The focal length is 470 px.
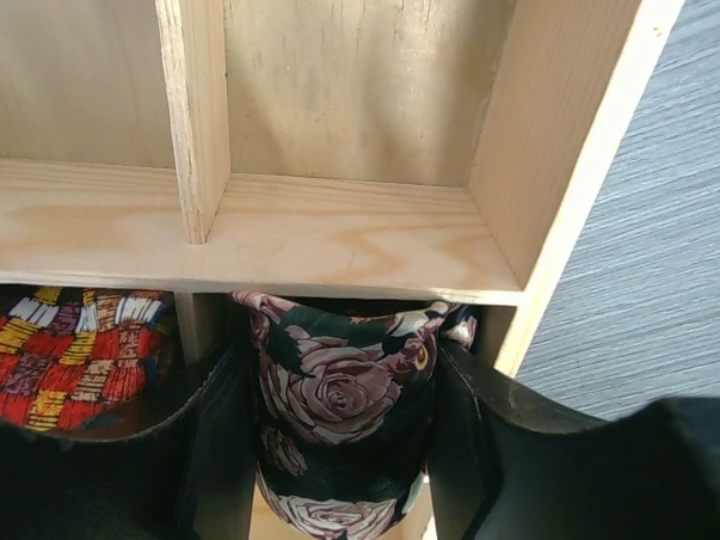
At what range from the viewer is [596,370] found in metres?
0.203

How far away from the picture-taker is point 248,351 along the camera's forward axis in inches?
4.33

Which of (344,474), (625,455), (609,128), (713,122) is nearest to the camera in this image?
(625,455)

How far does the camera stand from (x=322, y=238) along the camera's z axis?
10.8 cm

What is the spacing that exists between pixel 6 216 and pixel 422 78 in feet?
0.341

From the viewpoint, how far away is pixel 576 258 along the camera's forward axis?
166 millimetres

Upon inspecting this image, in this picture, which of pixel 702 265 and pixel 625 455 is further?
pixel 702 265

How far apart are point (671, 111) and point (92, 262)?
6.19 inches

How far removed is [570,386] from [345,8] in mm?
178

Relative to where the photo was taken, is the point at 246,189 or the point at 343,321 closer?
the point at 343,321

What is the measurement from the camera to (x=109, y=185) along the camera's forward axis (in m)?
0.116

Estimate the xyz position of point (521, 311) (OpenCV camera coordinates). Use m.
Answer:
(0.035, 0.009, 0.103)

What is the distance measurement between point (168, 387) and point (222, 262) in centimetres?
2.7

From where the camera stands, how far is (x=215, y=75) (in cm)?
10.8

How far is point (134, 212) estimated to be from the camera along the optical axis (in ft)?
0.352

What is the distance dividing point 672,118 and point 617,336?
9.0 cm

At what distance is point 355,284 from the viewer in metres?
0.096

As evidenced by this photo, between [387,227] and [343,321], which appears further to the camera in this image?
[387,227]

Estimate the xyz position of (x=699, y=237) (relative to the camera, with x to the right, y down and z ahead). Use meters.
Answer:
(0.118, -0.011, 0.164)

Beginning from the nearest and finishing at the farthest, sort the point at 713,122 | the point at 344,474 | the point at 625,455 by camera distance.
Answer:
the point at 625,455, the point at 344,474, the point at 713,122

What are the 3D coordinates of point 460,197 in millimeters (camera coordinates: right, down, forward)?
(28, -20, 134)

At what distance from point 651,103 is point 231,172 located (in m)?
0.121

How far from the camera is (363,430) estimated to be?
10.0 centimetres
